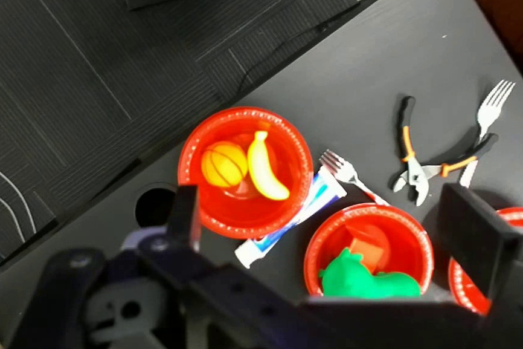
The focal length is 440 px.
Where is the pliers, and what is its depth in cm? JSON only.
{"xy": [416, 176], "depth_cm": 62.4}
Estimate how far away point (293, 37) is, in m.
1.308
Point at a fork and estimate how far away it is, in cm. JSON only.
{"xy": [488, 111], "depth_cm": 62.6}
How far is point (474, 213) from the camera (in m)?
0.135
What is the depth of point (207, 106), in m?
1.341
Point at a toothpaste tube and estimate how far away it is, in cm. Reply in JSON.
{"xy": [325, 192], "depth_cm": 62.3}
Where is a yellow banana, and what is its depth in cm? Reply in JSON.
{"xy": [271, 189], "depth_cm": 58.2}
